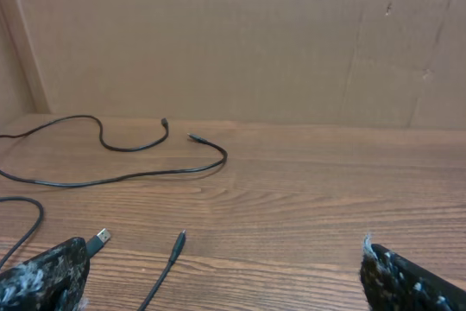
the small connector near (95, 244) depth along approach from fingertips (cm): 16.2
the small connector near (95, 244) left-right relation to gripper: left
